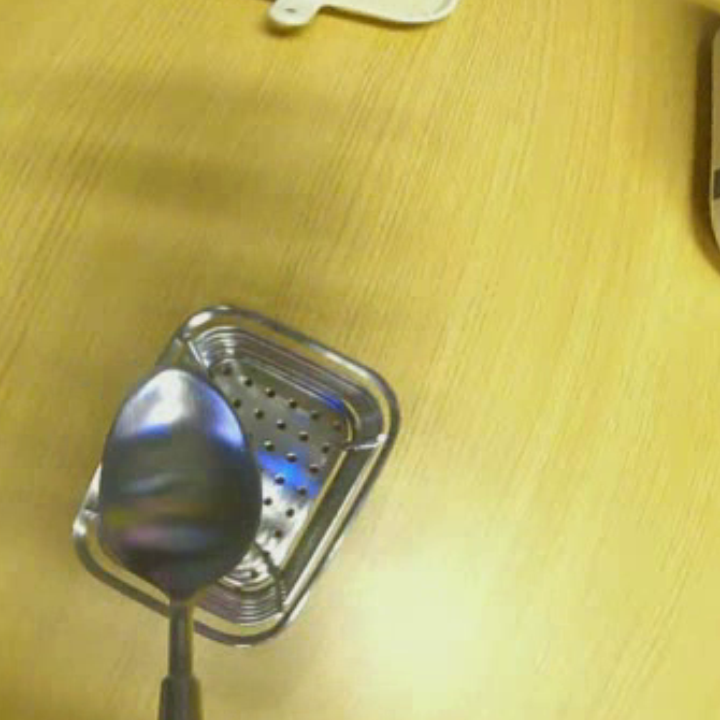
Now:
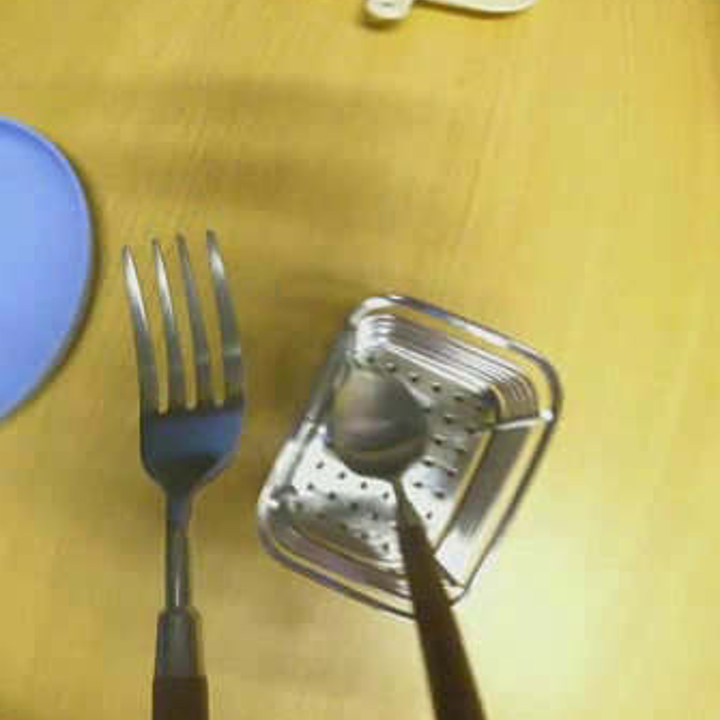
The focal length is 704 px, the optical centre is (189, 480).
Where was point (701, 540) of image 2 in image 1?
[569, 571]
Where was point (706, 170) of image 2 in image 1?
[609, 194]
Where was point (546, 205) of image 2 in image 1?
[430, 222]
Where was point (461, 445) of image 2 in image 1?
[316, 464]
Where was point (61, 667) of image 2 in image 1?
out of view
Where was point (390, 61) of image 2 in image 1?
[287, 69]
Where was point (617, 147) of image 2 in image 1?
[515, 166]
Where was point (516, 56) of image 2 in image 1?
[420, 69]
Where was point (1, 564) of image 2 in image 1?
out of view
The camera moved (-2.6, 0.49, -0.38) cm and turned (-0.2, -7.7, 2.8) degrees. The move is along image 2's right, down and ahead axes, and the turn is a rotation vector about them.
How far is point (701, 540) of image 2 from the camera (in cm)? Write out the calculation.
In image 1: (569, 571)
Lens distortion: too large to triangulate
Estimated depth ≈ 26.1 cm
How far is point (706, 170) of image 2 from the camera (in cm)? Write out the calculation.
In image 1: (609, 194)
Lens distortion: too large to triangulate
Estimated depth ≈ 25.0 cm
